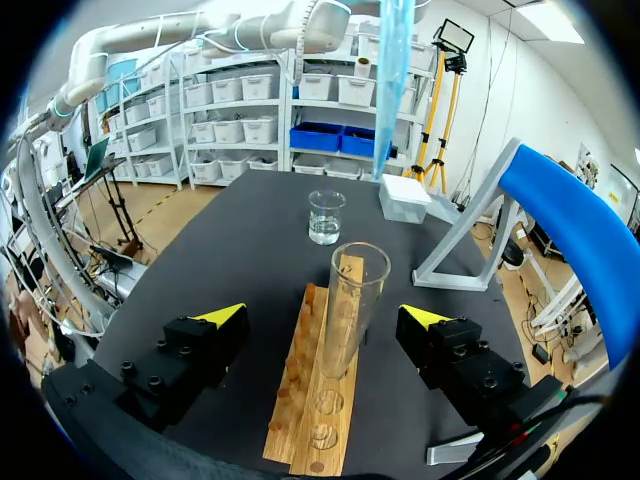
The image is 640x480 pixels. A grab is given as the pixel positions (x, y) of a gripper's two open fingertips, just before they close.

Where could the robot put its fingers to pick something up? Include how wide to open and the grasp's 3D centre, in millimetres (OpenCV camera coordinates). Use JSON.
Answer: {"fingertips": [[303, 210], [348, 214]], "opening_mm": 83, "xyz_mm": [3, -37, 381]}

